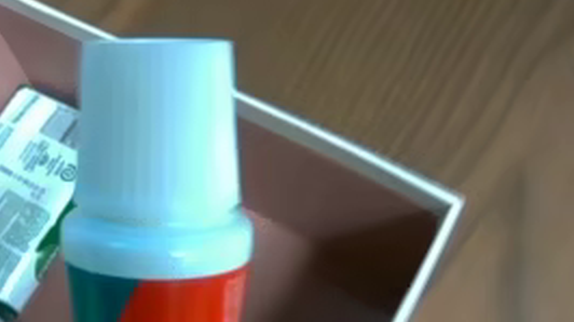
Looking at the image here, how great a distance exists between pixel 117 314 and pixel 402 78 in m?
0.274

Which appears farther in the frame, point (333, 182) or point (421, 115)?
point (421, 115)

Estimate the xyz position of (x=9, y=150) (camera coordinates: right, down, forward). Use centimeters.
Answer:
(-11.6, -0.5, 27.9)

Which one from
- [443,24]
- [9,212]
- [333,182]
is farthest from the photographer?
[443,24]

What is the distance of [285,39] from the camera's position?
0.338 metres

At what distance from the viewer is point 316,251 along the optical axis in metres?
0.286

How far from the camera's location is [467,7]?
1.130 feet

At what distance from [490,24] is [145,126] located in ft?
0.980

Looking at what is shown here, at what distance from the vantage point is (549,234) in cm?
29.7

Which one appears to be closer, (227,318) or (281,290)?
(227,318)

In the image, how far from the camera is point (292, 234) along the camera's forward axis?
0.290 meters

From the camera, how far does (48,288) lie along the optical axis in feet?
0.901

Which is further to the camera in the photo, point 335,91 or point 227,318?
point 335,91

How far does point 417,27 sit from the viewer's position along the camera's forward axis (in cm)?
34.0

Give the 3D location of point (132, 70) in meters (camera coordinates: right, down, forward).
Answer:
(-0.014, -0.008, 0.064)

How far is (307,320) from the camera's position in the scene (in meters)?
0.275

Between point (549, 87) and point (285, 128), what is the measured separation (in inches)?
6.13

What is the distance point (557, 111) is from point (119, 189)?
285 mm

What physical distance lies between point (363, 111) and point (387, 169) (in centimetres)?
11.9

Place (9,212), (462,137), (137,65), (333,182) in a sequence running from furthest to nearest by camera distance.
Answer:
(462,137)
(9,212)
(333,182)
(137,65)

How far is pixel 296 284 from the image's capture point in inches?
11.07

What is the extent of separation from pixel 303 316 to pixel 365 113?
0.096m

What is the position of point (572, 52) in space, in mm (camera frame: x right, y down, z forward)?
(119, -46, 333)
